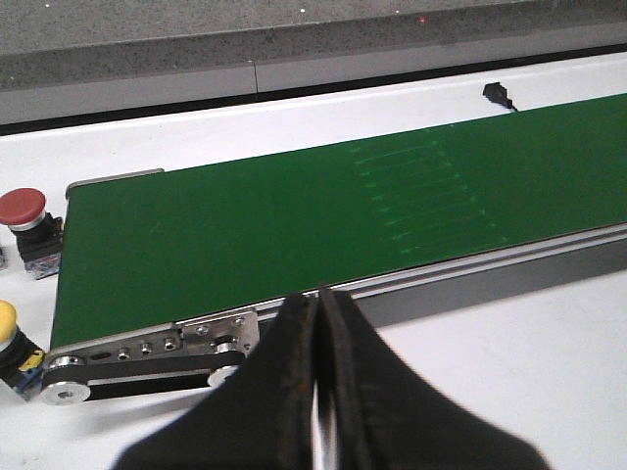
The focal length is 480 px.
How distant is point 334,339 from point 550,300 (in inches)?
14.40

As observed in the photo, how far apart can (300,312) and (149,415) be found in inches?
11.28

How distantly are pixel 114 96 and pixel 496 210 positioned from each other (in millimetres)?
433

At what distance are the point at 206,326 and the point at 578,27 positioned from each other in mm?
622

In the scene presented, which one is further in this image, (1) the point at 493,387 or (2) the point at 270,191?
(2) the point at 270,191

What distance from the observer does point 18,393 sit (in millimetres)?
335

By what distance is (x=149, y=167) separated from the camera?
0.512 meters

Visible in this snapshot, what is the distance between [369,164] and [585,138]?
0.649 feet

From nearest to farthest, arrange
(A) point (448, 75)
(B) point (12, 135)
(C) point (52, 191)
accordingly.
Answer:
(C) point (52, 191) → (B) point (12, 135) → (A) point (448, 75)

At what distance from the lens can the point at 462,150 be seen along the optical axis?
1.402 feet

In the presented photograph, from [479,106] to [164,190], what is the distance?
39.4 centimetres

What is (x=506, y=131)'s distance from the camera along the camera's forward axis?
1.459 ft

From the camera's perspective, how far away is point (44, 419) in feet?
1.106

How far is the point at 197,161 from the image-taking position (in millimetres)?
522

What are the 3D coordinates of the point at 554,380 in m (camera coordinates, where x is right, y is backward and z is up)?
(0.175, -0.354, -0.122)

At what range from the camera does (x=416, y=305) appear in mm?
378

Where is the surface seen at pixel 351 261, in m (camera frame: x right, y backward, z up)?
(0.027, -0.345, -0.035)

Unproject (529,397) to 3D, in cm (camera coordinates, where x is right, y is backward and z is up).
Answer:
(15.4, -34.6, -13.1)

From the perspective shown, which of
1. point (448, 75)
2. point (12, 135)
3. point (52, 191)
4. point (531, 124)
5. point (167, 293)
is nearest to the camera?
point (167, 293)

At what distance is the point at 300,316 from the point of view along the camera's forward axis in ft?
0.337

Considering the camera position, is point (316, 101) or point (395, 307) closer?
point (395, 307)

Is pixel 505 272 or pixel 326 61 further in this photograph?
pixel 326 61

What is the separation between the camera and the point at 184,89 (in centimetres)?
57.1
